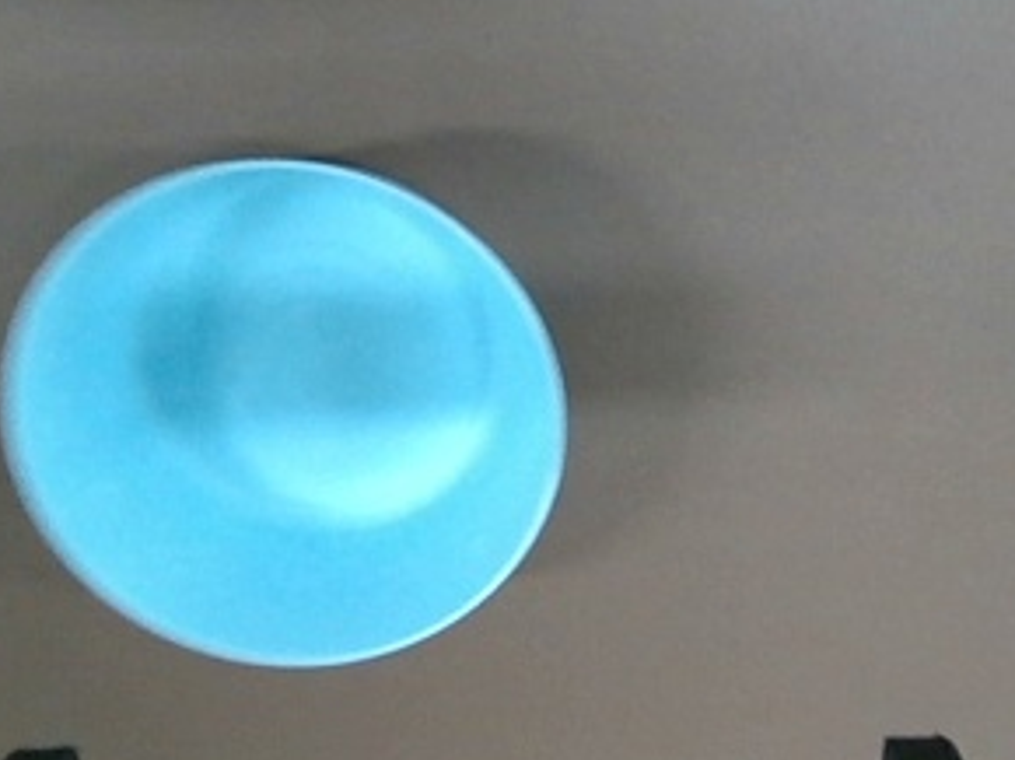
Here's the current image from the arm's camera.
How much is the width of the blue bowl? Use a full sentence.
The real-world width of the blue bowl is close to 5.0 inches.
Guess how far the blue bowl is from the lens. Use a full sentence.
Measured from the camera, the blue bowl is 13.5 inches away.
